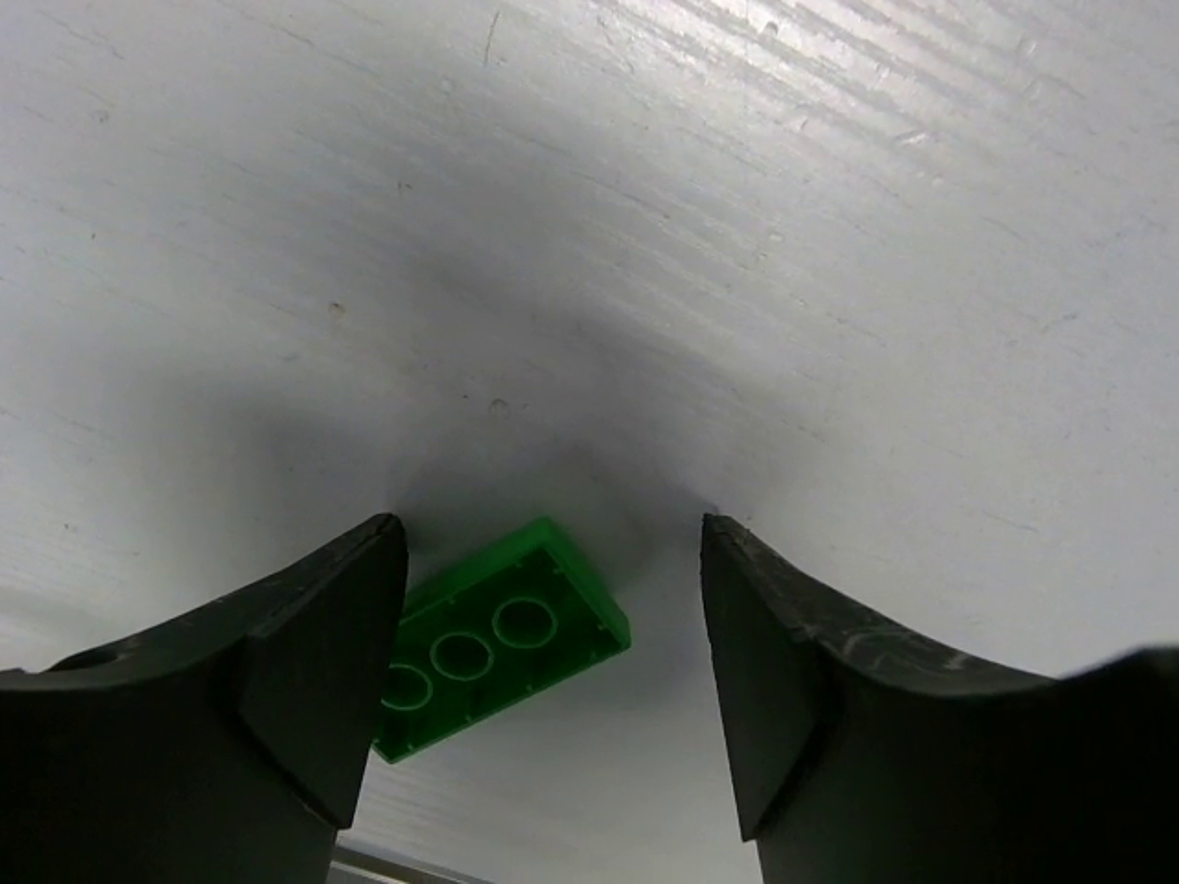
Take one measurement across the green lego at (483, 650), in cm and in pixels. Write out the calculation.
Physical size ≈ 3.1 cm
Edge pixels: (444, 571), (511, 704)
Apparent size = √((511 - 444)² + (704 - 571)²) = 149 px
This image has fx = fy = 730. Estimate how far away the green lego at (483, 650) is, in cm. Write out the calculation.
Depth = focal length × physical size / apparent size = 730 × 3.1 / 149 = 15.2 cm
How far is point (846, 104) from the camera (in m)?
0.114
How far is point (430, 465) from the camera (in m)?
0.142
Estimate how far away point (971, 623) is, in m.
0.159
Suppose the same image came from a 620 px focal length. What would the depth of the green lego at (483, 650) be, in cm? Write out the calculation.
Depth = focal length × physical size / apparent size = 620 × 3.1 / 149 = 12.9 cm
